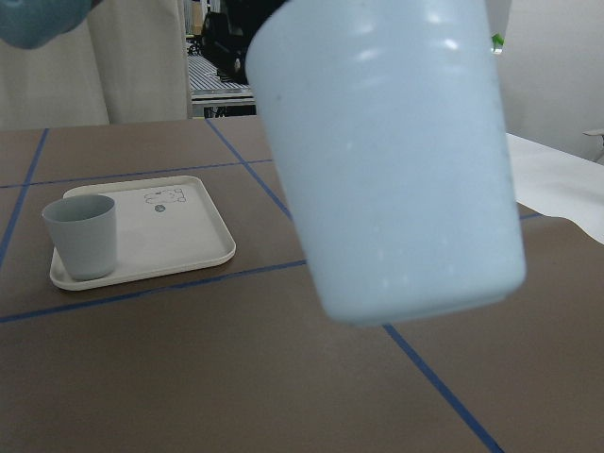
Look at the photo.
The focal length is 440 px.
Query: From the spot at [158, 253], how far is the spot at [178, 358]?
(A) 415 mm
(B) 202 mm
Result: B
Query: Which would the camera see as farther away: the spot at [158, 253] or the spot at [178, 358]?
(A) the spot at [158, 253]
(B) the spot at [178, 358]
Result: A
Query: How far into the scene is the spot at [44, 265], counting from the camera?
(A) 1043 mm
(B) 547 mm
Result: B
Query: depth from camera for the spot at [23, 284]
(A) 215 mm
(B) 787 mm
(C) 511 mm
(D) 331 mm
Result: C
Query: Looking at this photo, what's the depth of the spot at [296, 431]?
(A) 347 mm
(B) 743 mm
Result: A
